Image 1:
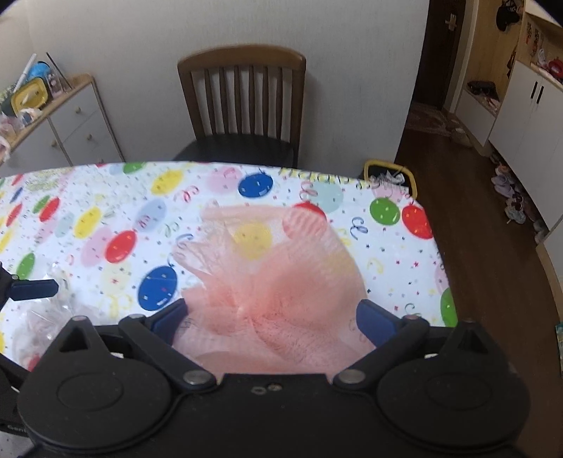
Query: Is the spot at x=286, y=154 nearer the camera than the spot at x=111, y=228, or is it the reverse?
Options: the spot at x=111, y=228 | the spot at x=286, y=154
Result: the spot at x=111, y=228
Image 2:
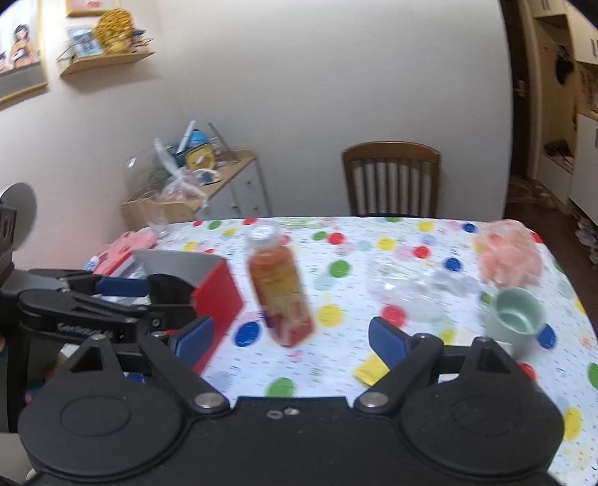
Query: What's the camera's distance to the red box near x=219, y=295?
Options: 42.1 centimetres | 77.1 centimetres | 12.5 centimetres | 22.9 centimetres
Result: 42.1 centimetres
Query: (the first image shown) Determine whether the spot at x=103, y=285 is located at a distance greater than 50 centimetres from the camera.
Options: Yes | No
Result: No
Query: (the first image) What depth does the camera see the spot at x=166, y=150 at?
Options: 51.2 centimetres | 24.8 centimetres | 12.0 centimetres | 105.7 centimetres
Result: 105.7 centimetres
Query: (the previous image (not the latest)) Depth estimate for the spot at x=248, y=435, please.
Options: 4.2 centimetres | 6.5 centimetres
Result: 4.2 centimetres
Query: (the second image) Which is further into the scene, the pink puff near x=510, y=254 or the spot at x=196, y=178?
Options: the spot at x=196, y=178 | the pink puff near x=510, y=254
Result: the spot at x=196, y=178
